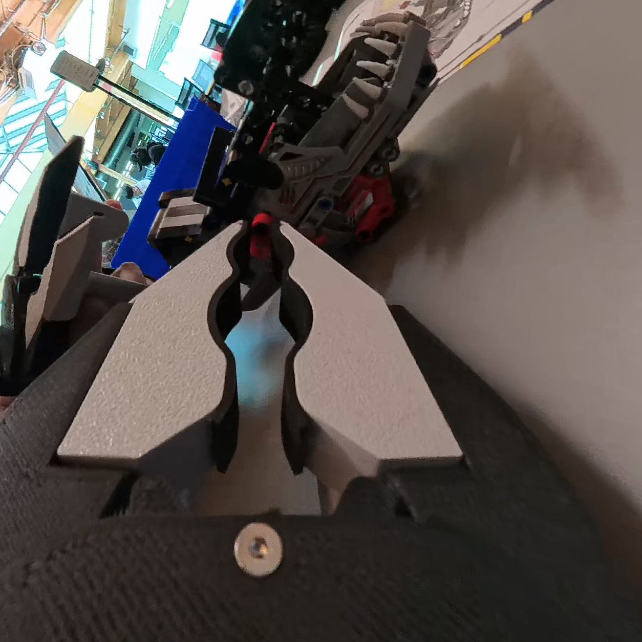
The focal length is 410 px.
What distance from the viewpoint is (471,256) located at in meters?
0.14

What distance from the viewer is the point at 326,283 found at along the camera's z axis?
102 mm

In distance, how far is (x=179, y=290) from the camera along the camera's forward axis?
0.310ft

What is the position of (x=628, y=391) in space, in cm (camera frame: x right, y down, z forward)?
(5.8, 1.2, 9.4)

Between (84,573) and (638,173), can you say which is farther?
(638,173)

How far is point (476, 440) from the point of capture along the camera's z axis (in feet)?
0.24

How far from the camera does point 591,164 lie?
0.12m

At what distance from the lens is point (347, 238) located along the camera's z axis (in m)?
0.19

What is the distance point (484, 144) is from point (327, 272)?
0.09 meters

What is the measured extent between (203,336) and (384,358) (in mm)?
37

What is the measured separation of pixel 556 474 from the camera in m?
0.07

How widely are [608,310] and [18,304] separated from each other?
0.921 ft

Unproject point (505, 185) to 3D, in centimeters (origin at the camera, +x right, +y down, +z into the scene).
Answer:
(5.7, -4.6, 13.7)

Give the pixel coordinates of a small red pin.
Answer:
(260, 241)

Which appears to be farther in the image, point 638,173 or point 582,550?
point 638,173

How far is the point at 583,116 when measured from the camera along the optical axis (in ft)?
0.40

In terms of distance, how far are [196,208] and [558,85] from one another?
15.4cm
